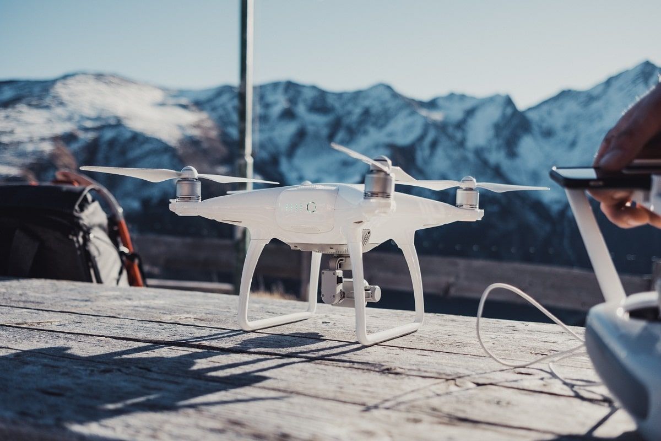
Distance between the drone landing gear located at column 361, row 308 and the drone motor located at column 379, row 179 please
Around 16.9cm
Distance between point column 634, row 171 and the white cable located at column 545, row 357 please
Around 25.9cm
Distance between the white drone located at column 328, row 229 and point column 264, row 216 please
Around 8.8cm
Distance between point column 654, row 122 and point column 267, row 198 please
Around 44.0cm
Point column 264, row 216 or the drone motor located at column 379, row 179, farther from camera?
Point column 264, row 216
